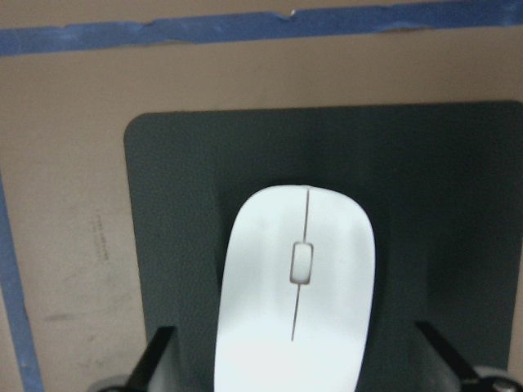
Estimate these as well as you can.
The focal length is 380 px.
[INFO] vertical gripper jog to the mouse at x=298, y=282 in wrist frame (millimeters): up 28
